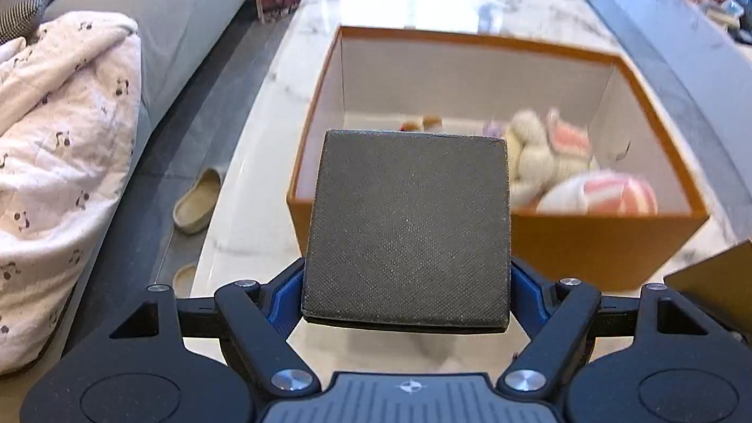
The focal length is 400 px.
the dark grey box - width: 6.4 cm
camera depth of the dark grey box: 12.1 cm
